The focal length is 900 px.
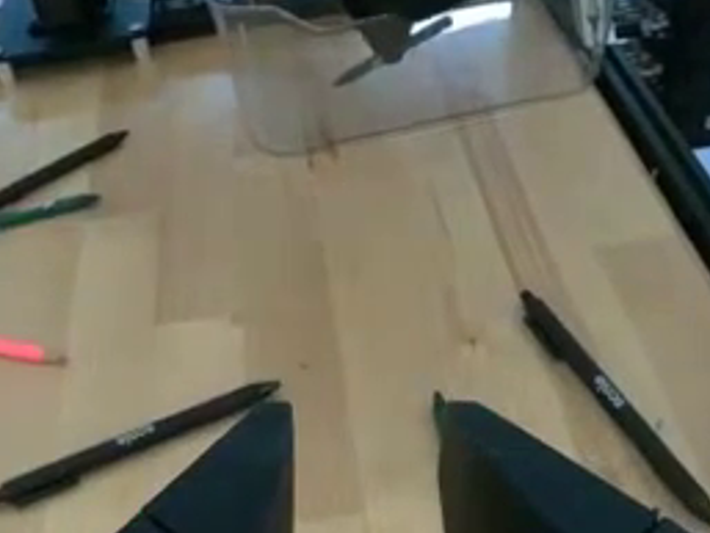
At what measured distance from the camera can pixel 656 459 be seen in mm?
383

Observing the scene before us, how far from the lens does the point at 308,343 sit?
1.493ft

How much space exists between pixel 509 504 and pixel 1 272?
0.491 meters

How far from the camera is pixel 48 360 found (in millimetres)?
459

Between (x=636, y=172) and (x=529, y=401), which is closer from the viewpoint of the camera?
(x=529, y=401)

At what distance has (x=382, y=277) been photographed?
1.600ft

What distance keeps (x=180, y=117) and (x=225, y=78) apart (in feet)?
0.171

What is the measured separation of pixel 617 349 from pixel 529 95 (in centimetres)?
22.5

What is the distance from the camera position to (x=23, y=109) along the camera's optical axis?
652 millimetres

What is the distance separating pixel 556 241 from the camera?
0.498 m

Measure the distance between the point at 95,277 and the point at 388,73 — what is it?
0.232 meters

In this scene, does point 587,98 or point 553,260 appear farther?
point 587,98

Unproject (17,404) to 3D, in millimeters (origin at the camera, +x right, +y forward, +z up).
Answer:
(-172, 440, -70)

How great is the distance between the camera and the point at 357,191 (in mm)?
544

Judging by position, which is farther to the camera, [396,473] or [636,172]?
[636,172]

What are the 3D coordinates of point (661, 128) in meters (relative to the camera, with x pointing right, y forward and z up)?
(0.186, 0.566, 0.084)

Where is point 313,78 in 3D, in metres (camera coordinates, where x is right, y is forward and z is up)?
(-0.027, 0.561, 0.116)

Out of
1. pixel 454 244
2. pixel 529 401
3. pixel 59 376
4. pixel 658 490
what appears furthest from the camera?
pixel 454 244

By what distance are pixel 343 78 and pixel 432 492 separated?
0.283m

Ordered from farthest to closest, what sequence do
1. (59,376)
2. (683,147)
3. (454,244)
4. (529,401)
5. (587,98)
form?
(587,98) → (683,147) → (454,244) → (59,376) → (529,401)

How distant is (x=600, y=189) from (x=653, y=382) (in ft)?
0.473

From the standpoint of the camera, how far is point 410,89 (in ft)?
1.924

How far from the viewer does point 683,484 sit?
0.372m
